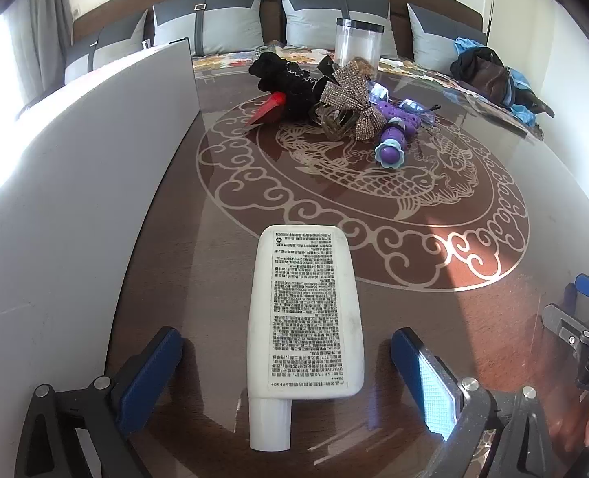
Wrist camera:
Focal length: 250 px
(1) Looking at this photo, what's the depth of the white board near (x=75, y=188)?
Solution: Maybe 7.8 centimetres.
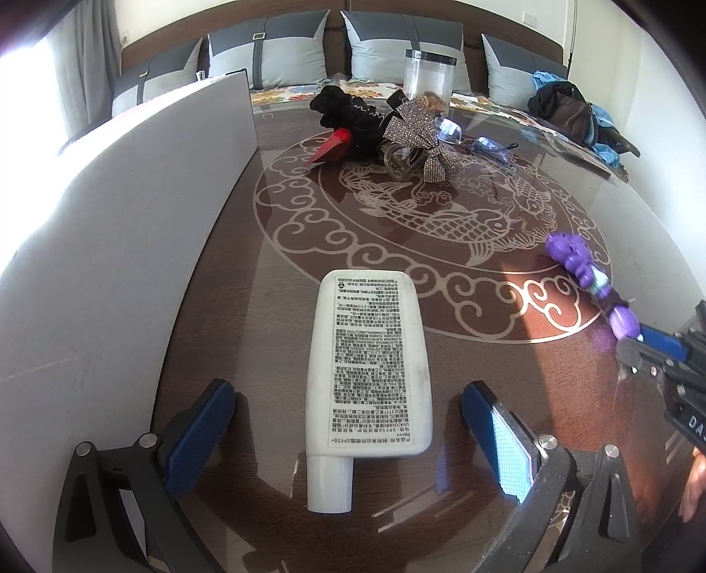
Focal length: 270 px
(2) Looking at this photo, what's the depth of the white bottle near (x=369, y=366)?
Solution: Maybe 10.2 centimetres.
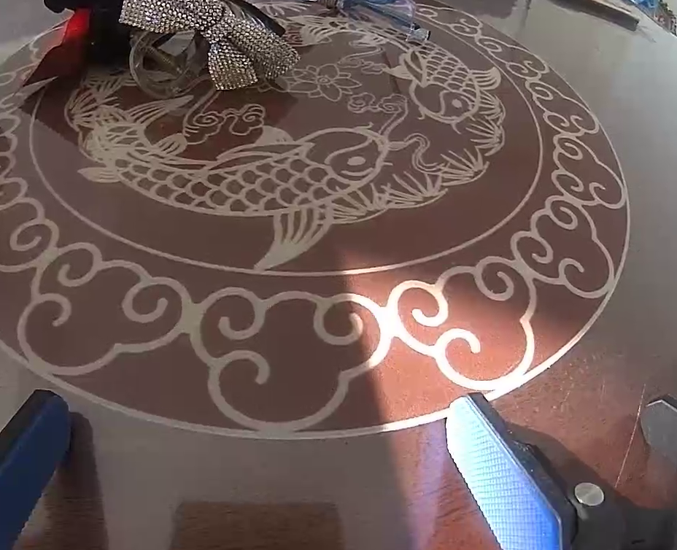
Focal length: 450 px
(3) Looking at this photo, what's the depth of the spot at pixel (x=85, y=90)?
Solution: Maybe 17.9 centimetres.
